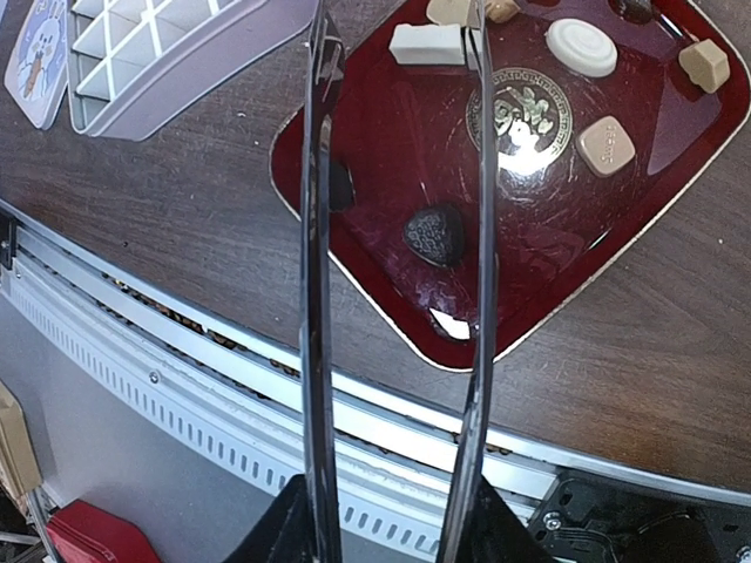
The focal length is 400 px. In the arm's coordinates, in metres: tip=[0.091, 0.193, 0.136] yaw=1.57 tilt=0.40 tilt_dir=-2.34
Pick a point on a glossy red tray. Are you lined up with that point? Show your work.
Glossy red tray: pixel (403, 135)
Where the gripper would land: (452, 353)
Error right in the picture ≈ -0.026 m
Error up in the picture ≈ 0.114 m
Picture right, in the arm's axes = (cos(yaw), sin(yaw)) = (cos(1.57), sin(1.57)) = (0.001, 1.000)
Picture up, in the arm's axes = (-sin(yaw), cos(yaw)) = (-1.000, 0.001)
Move = error right · picture right + error up · picture up = -0.026 · (0.001, 1.000) + 0.114 · (-1.000, 0.001) = (-0.114, -0.026) m
New position = tip + move = (0.091, 0.193) + (-0.114, -0.026) = (-0.023, 0.167) m
Length of the move = √((-0.114)² + (-0.026)²) = 0.117 m
Lined up (within 0.02 m)? 0.117 ≥ 0.02, so no
